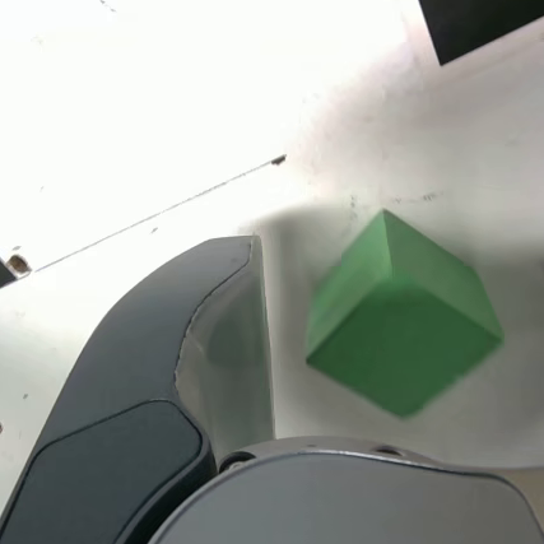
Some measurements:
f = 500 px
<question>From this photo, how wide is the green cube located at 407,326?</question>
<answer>55 millimetres.</answer>
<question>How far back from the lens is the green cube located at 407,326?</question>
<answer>135 millimetres.</answer>
